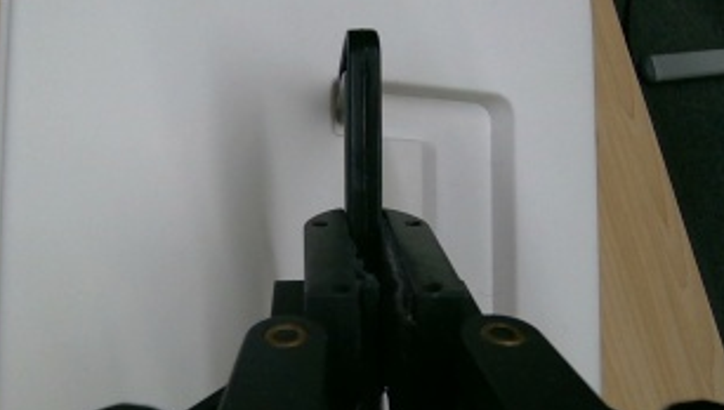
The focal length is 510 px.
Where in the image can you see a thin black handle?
(362,135)

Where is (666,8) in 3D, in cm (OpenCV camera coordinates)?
(74.2, -48.3, 133.1)

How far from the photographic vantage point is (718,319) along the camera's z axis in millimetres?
1244

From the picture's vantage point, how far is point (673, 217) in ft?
1.48

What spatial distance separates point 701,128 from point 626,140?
1.06 metres

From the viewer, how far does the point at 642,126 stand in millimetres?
454

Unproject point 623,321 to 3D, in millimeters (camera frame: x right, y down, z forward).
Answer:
(203, 92, 416)

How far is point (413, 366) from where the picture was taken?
7.3cm

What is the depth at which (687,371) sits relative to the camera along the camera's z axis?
43.2cm

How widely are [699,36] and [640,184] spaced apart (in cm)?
117.1

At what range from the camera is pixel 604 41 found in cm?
45.3

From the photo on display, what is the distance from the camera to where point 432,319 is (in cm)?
7.4

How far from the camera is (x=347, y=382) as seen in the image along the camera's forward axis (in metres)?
0.07
